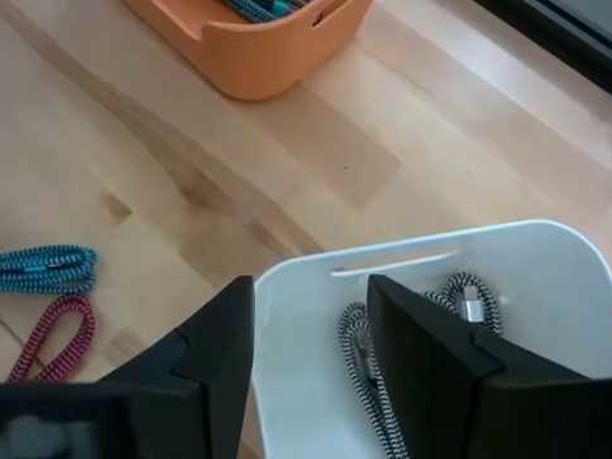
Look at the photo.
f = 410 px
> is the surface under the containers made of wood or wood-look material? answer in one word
yes
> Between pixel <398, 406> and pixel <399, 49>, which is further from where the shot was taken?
pixel <399, 49>
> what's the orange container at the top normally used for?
holding and organizing small items
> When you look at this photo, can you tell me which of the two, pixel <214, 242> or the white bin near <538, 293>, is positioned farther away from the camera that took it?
pixel <214, 242>
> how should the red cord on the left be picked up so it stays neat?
grip both sides of the loop together
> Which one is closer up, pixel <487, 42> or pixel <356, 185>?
pixel <356, 185>
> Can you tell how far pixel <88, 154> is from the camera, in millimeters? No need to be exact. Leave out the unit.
235
